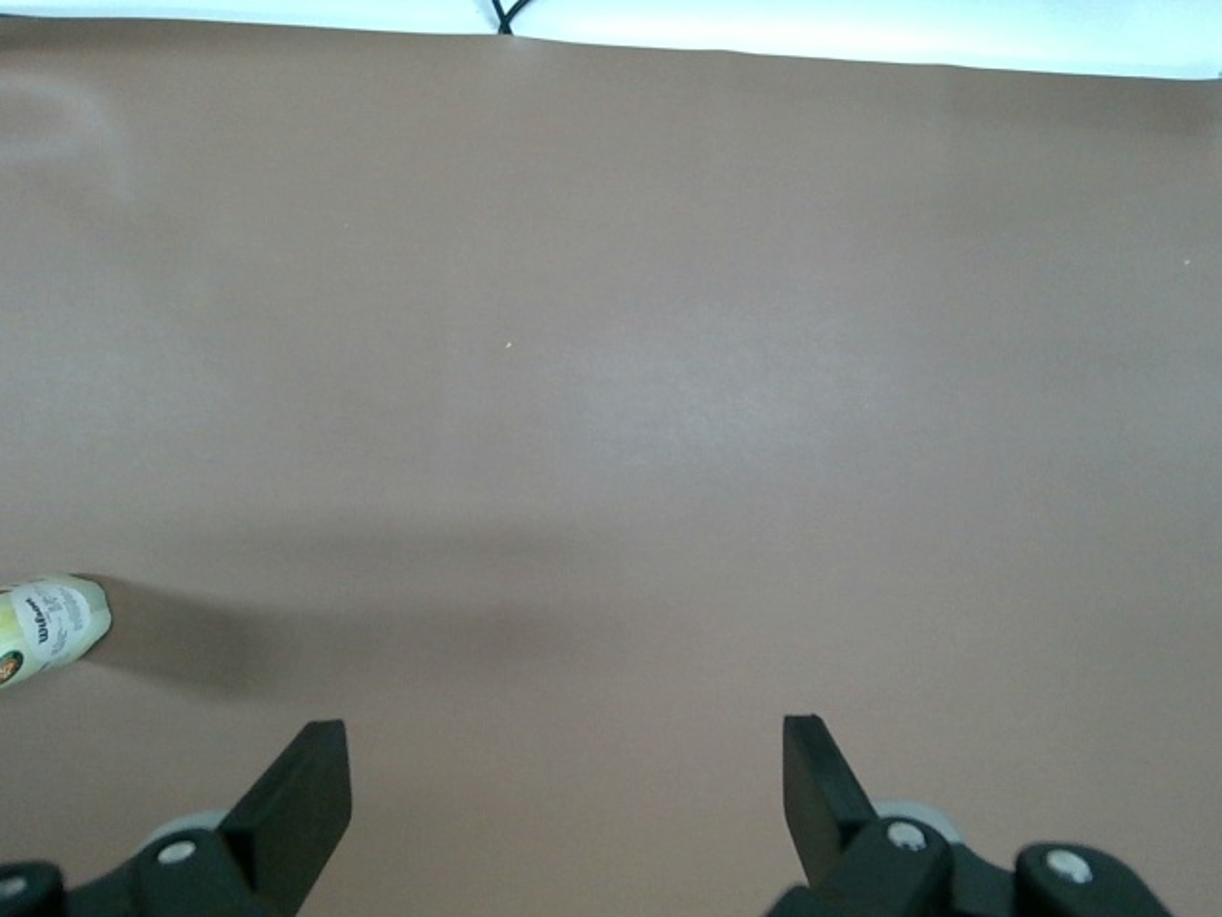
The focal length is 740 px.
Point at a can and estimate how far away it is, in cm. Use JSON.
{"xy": [48, 623], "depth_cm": 54.8}
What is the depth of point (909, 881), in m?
0.094
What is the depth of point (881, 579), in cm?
64.2
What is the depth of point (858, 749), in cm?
64.5
